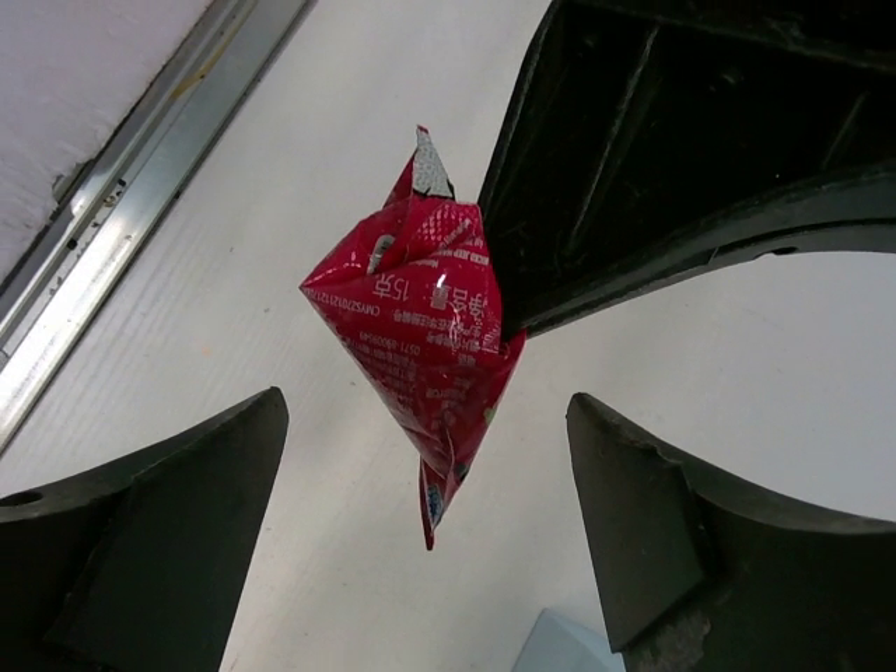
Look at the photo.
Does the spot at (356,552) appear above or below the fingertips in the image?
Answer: below
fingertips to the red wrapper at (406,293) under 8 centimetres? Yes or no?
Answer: yes
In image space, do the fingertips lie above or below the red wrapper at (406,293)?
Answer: below
